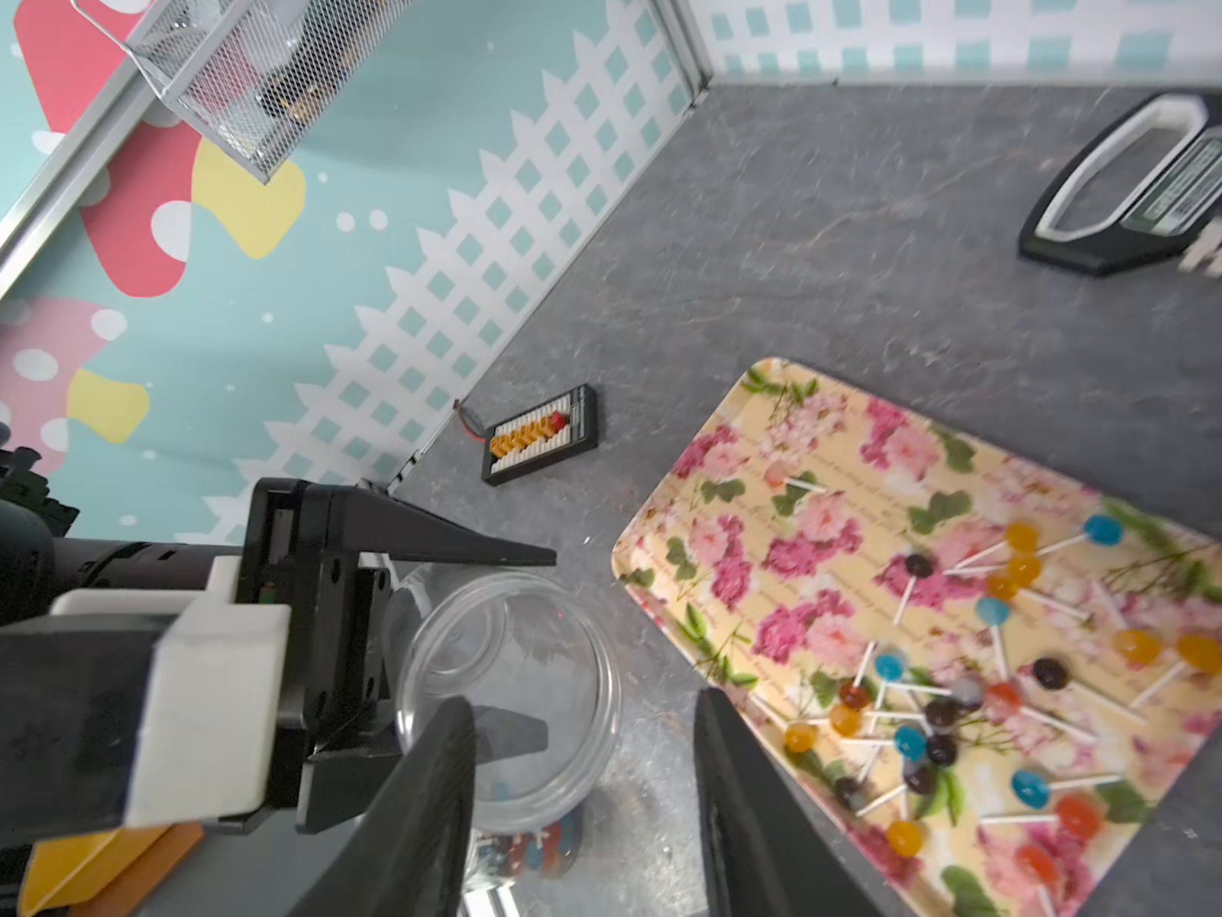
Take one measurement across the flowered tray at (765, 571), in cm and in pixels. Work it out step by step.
True size ~ 21.6 cm
Edges: (802, 785), (1041, 466)
Size in pixels = sqrt((1041 - 802)**2 + (785 - 466)**2) = 399 px
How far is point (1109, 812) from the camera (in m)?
0.228
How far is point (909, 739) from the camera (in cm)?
27.2
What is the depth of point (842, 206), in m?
0.468
